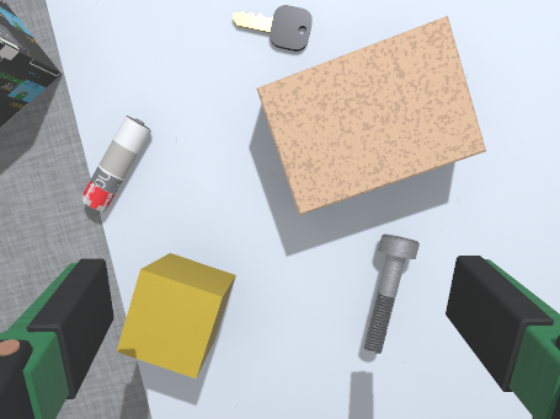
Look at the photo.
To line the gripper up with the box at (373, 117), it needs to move 5 cm right.
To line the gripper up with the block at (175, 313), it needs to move 4 cm left.
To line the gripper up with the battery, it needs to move 8 cm left.
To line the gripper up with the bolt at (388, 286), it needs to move 6 cm right.
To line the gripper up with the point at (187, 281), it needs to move 4 cm left.
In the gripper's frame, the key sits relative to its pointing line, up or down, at 7 cm up.
